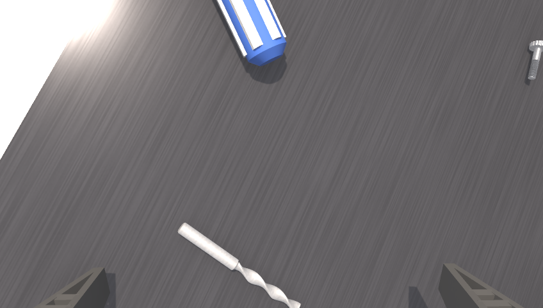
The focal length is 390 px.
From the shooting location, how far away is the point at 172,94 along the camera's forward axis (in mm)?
133

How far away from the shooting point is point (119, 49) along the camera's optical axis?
0.129 meters

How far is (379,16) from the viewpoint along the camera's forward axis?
0.156 meters

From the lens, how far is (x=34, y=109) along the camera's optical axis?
122 mm

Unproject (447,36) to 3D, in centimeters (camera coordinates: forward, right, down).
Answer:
(16.5, 7.5, -5.0)

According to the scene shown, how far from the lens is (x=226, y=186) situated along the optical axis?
0.138 meters

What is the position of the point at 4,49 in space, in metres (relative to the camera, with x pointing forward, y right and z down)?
(0.120, -0.083, -0.032)

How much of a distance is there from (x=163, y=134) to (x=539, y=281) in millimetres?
177

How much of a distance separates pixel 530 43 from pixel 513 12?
0.65 inches

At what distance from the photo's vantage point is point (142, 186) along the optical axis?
13.0cm

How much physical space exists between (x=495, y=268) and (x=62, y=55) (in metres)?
0.189

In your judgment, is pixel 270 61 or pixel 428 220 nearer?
pixel 270 61

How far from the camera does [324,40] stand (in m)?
0.149

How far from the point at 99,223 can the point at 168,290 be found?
32 mm

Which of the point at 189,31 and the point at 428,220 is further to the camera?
the point at 428,220

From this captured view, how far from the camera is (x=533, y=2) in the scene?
178 millimetres
